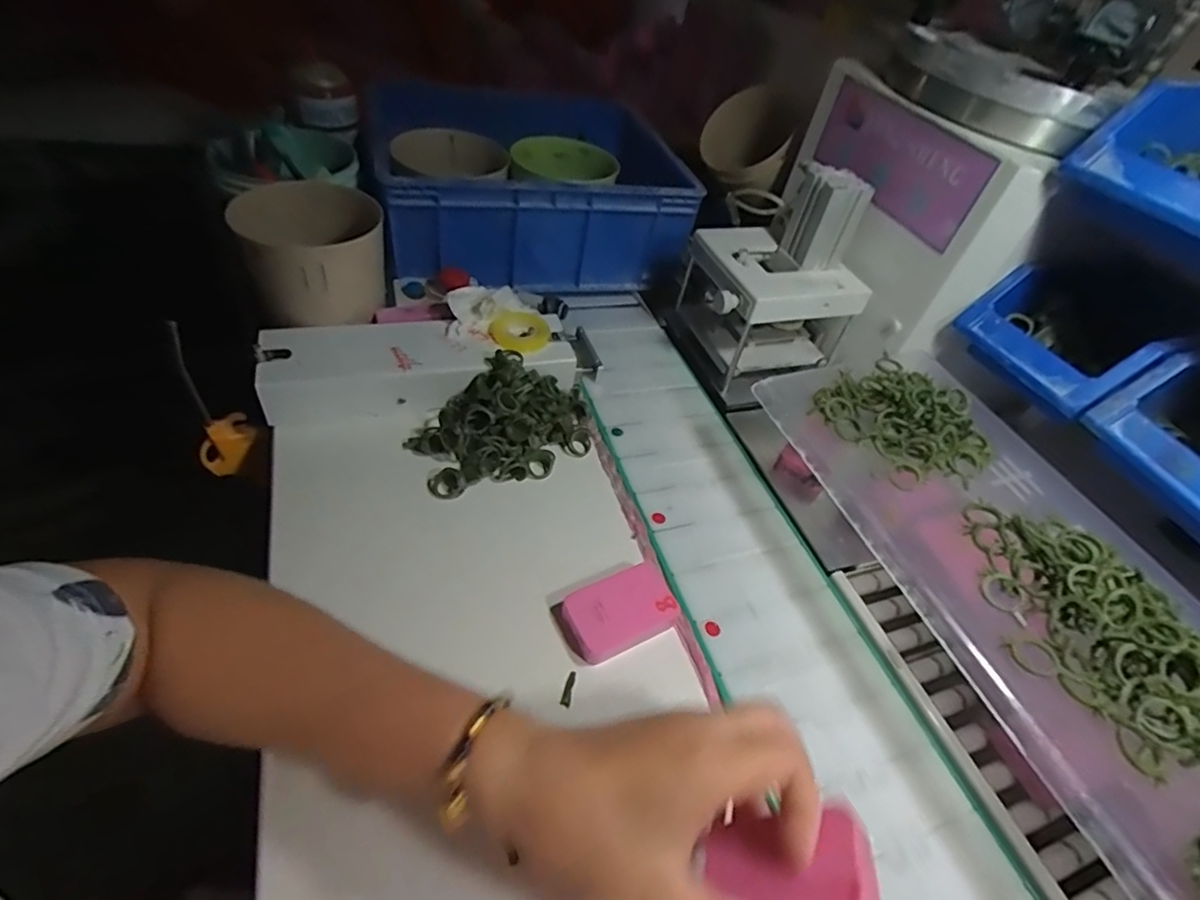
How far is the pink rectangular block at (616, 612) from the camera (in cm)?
39.2
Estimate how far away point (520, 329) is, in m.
0.52
